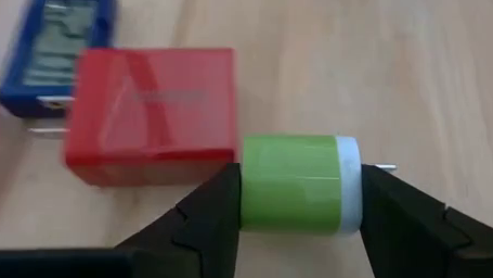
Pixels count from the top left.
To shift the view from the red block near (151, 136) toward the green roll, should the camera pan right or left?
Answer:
right
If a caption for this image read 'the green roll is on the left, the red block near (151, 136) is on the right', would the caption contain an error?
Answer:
yes
